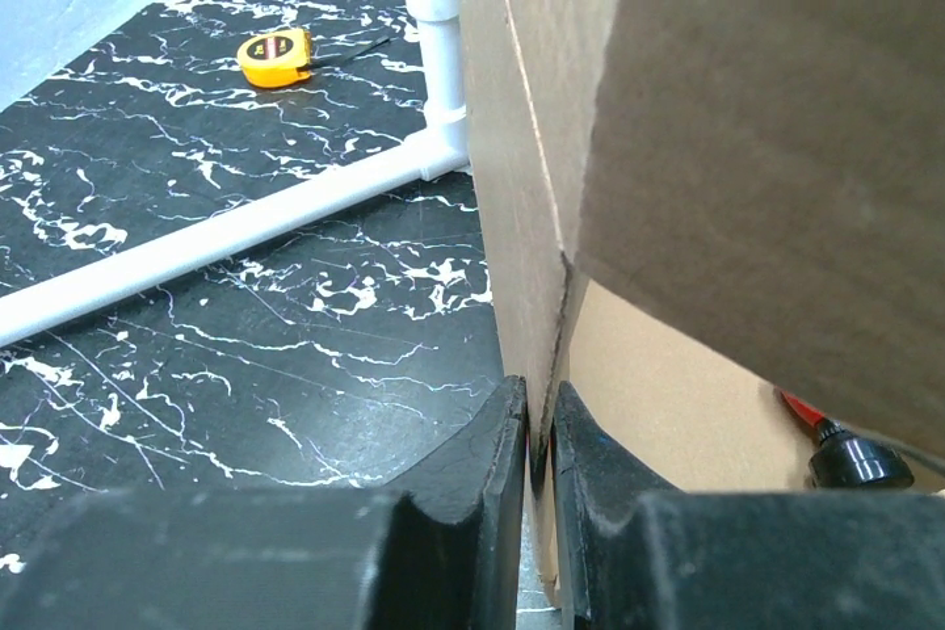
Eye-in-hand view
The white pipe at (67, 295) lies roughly 33.7 centimeters from the fingertips.
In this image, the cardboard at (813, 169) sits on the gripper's right.
